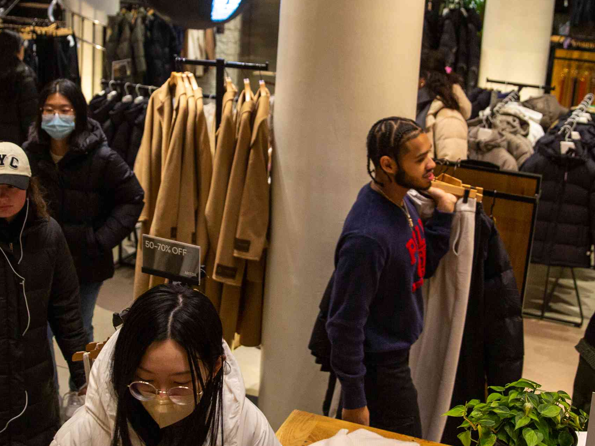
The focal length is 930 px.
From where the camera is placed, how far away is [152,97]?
4.56m

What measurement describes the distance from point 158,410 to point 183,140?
113 inches

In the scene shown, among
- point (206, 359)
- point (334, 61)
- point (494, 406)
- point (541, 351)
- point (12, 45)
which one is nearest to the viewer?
point (206, 359)

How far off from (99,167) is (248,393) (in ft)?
4.97

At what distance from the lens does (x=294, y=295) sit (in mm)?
4061

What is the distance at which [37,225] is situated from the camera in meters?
2.98

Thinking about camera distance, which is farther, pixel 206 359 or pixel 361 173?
pixel 361 173

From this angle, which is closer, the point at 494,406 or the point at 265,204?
the point at 494,406

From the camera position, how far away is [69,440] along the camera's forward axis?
1732 millimetres

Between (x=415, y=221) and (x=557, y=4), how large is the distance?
9.97 meters

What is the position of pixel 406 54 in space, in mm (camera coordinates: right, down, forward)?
(452, -704, 3856)

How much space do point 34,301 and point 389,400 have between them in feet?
4.01

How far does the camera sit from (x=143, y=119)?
218 inches

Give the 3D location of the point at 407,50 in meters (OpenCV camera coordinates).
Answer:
(0.46, -0.72, 3.85)

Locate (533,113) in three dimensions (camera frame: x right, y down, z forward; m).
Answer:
(1.67, -0.78, 6.60)

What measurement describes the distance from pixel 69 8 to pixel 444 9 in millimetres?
4402

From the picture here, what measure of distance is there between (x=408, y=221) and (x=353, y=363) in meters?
0.50

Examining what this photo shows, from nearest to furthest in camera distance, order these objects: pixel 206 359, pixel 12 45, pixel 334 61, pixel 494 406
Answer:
pixel 206 359
pixel 494 406
pixel 334 61
pixel 12 45

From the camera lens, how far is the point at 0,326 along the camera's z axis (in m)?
2.92

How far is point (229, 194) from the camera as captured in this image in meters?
4.15

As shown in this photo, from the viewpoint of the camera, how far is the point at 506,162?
5537mm

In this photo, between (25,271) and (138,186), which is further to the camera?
(138,186)

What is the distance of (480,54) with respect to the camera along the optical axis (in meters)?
9.74
